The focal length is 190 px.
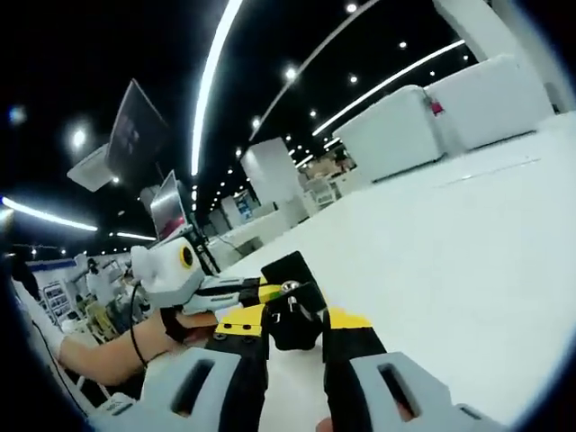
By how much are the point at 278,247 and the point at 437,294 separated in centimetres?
43.0

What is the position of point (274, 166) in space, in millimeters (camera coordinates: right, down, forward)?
(-608, -1265, 4665)

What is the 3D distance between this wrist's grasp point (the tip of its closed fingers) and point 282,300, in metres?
0.036

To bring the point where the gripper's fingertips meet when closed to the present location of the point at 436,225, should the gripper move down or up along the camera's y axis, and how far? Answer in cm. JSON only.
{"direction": "up", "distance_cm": 4.5}

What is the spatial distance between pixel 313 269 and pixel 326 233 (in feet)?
0.527

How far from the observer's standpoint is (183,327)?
0.531 ft

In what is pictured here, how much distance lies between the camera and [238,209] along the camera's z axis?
16.764 feet

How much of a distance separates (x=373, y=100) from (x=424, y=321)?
18.083 feet

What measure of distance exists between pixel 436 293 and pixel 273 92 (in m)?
4.083

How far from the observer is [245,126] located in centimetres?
396.6

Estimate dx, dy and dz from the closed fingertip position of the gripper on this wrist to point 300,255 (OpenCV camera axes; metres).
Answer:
(-0.009, -0.013, 0.082)

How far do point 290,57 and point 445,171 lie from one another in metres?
3.318

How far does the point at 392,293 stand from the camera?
0.140 metres

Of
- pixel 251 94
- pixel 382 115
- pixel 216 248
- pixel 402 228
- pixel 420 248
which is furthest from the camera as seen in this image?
pixel 251 94

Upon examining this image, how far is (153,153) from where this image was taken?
23.20 inches

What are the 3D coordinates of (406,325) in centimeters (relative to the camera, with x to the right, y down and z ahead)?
(7.4, 7.4, 10.0)

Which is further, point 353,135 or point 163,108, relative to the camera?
point 163,108

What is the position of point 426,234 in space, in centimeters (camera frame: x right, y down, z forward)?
(15.5, 2.1, 19.3)

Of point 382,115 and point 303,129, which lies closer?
point 382,115

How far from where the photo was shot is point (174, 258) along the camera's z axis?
0.170 meters

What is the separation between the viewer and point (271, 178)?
4.630m

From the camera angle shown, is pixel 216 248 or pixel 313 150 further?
pixel 313 150

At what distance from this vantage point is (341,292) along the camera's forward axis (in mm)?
183

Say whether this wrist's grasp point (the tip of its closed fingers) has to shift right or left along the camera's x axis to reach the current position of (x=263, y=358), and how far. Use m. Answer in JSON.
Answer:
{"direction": "left", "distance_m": 0.026}

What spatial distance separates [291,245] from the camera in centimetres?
47.3

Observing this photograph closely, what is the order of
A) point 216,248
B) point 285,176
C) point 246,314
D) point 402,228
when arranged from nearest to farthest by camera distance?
point 246,314
point 402,228
point 216,248
point 285,176

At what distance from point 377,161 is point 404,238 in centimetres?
59.8
